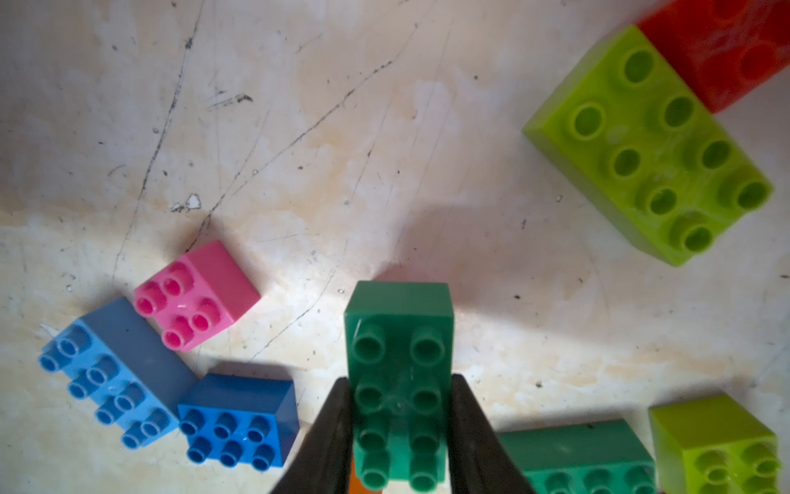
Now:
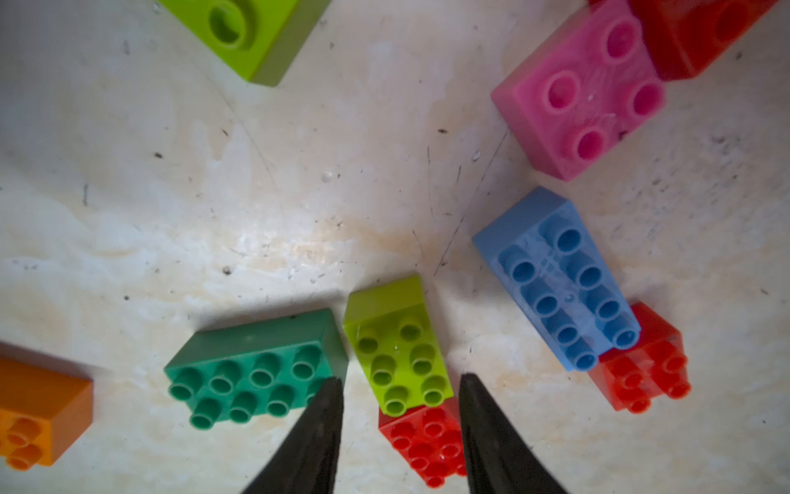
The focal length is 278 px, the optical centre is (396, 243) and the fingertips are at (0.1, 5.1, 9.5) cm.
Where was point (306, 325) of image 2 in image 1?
[612, 437]
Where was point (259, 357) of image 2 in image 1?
[590, 472]
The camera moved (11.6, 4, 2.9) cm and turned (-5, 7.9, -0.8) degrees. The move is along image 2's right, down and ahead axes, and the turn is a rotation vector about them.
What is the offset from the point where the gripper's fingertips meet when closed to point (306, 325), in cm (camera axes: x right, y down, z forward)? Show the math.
Same point in image 1: (612, 437)
Lens distortion: small
With the camera's turn undone = (612, 437) rotated by (5, -7.9, 0.8) degrees = (545, 391)
Parallax in x = 545 - 306 = 239 px
Pixels from centre = 545 - 396 = 149 px
Depth = (focal length * move right - pixels from centre * move ahead) / parallax = (278 * 11.6 - 149 * 2.9) / 239 = (3224.8 - 432.1) / 239 = 2792.7 / 239 = 11.7 cm
Right of the camera ≈ -3.8 cm
Down from the camera ≈ 3.2 cm
Offset = (right, down, depth) - fingertips = (-3.8, 3.2, 11.7) - (0.1, 5.1, 9.5) = (-3.9, -1.9, 2.2) cm
Would the fingertips close on that exact spot? no
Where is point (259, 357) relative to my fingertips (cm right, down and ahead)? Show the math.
Same point in image 1: (590, 472)
Lens distortion: small
With the camera's turn undone = (590, 472) rotated by (5, -7.9, 0.8) degrees = (526, 421)
Parallax in x = 526 - 259 = 267 px
Pixels from centre = 526 - 396 = 130 px
Depth = (focal length * move right - pixels from centre * move ahead) / parallax = (278 * 11.6 - 130 * 2.9) / 267 = (3224.8 - 377) / 267 = 2847.8 / 267 = 10.7 cm
Right of the camera ≈ -5.3 cm
Down from the camera ≈ 4.1 cm
Offset = (right, down, depth) - fingertips = (-5.3, 4.1, 10.7) - (0.1, 5.1, 9.5) = (-5.4, -1.0, 1.2) cm
Would the fingertips close on that exact spot? no
